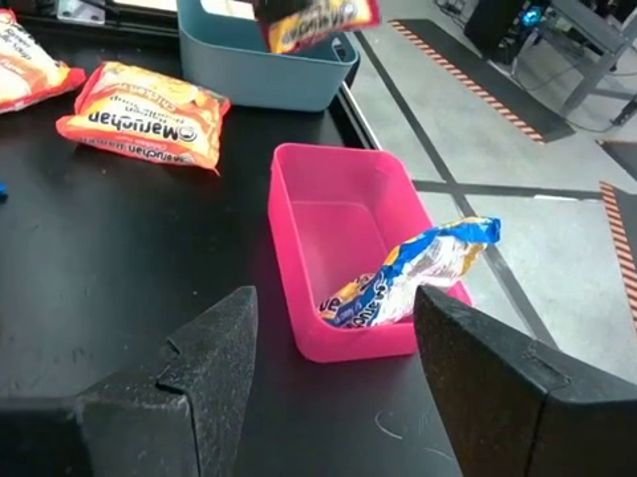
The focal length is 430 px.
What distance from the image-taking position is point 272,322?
1.112 ft

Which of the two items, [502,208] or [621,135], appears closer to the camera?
[502,208]

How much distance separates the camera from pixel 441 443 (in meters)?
0.32

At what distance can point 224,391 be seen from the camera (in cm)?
7.5

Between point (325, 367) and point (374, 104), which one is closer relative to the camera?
point (325, 367)

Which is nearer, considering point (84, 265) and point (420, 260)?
point (420, 260)

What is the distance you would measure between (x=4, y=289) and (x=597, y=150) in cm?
330.6

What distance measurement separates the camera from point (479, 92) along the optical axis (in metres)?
2.88

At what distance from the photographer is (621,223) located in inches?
91.35

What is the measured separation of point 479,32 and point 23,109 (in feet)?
11.94

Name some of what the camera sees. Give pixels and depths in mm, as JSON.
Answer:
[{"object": "pink bin", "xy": [340, 245], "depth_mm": 412}, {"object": "blue-and-yellow packet", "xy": [406, 270], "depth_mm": 255}]

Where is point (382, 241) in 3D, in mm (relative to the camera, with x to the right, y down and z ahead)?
(63, 3, 430)

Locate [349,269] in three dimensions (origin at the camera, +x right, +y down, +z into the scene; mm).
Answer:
(28, 28, 397)

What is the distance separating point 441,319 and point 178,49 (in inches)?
22.56

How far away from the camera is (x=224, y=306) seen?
0.09 metres

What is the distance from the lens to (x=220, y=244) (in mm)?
373

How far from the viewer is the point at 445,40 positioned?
3.33 m

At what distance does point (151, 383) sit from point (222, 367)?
0.01 m
